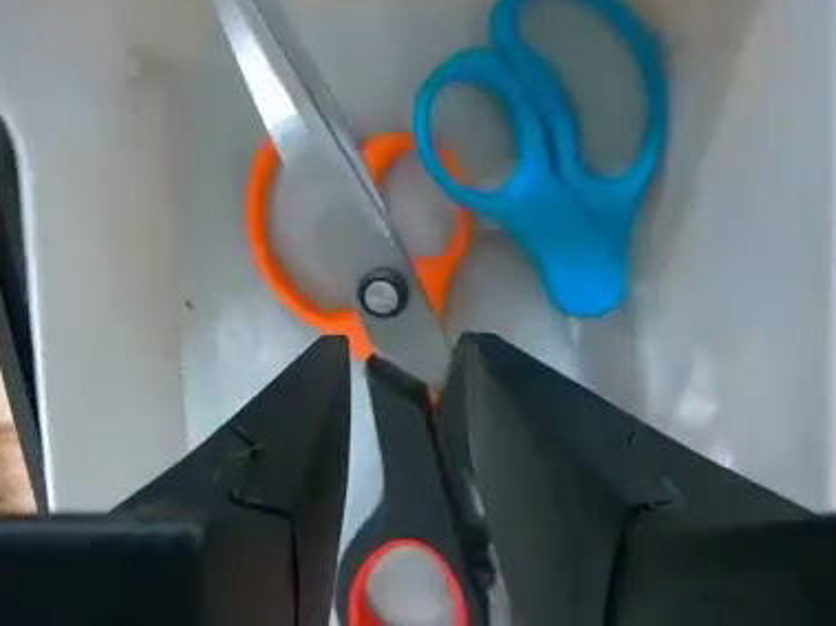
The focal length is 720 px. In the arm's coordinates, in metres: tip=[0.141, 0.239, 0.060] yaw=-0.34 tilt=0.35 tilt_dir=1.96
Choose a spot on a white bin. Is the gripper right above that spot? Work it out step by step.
White bin: pixel (76, 164)
Spot straight below the gripper: (452, 285)
Gap right in the image: about -0.079 m
Gap up in the image: about 0.031 m
Image right, in the arm's axes = (cos(yaw), sin(yaw)) = (cos(-0.34), sin(-0.34)) = (0.943, -0.333)
Image up, in the arm's axes = (-sin(yaw), cos(yaw)) = (0.333, 0.943)
Move = gap right * image right + gap up * image up = -0.079 * (0.943, -0.333) + 0.031 * (0.333, 0.943) = (-0.064, 0.056) m
Target = tip + move = (0.141, 0.239) + (-0.064, 0.056) = (0.077, 0.295) m
Length of the move = sqrt((-0.064)^2 + 0.056^2) = 0.085 m
Lined up (within 0.02 m)? 0.085 >= 0.02, so no
